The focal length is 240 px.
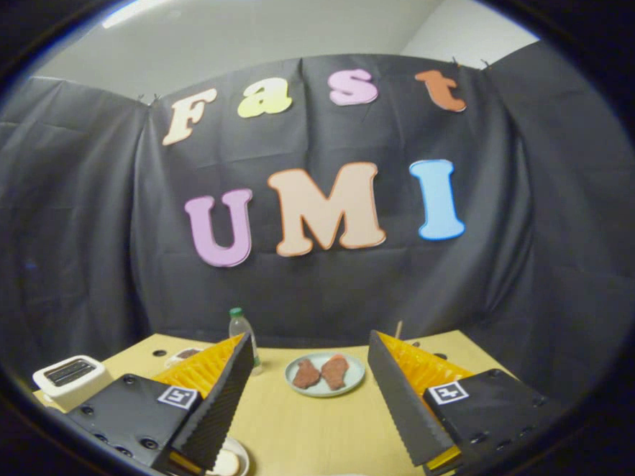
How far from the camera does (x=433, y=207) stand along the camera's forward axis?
74.5 centimetres

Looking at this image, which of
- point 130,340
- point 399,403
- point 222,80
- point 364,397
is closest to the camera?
point 399,403

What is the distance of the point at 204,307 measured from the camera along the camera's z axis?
2.702 ft

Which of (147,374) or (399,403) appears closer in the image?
(399,403)

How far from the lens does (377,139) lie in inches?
29.88

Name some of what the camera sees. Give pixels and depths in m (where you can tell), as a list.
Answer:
- white toaster [70, 380]
- wooden table [315, 424]
- white plate [242, 458]
- green cap [236, 312]: 0.531 m
- pale green plate [325, 374]: 0.509 m
- small dish [182, 354]

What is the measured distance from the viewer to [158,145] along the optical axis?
87.5 centimetres

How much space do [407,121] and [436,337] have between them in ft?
3.01

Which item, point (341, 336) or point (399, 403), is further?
point (341, 336)

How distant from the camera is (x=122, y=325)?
66.6 centimetres

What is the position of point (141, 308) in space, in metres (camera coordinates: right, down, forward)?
(-0.791, 0.352, 0.796)

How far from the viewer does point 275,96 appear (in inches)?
32.07

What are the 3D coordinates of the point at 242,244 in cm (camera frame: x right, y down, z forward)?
(-26.6, 2.7, 81.0)

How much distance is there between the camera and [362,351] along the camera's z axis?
68.9cm

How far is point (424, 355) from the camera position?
0.325 ft

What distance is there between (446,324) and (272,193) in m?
0.85

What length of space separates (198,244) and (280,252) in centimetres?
33.7

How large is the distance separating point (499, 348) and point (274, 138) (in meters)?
1.39
